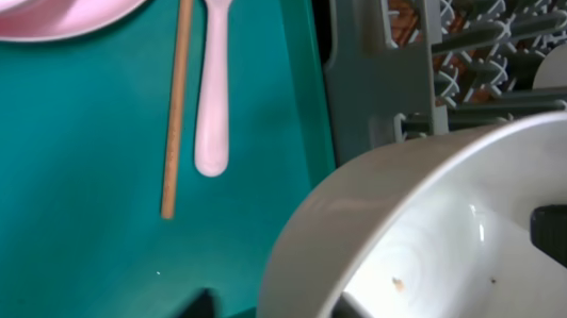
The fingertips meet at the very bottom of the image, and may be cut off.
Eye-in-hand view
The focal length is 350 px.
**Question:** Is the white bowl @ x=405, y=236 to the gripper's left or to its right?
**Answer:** It's right for the white bowl @ x=405, y=236.

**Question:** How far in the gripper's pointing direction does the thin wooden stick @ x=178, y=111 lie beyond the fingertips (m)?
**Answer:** I'd say 0.139 meters.

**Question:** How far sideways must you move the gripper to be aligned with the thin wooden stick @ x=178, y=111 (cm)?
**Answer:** Roughly 5.7 centimeters to the left.

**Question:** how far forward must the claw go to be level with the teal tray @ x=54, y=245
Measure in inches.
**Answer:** 3.8 inches or so.

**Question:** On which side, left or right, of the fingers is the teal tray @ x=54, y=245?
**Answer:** Left.

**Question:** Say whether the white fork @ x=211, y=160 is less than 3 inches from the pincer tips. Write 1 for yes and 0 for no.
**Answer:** 0

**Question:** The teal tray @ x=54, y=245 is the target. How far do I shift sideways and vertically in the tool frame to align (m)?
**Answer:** Shift 0.129 meters to the left and 0.051 meters down.

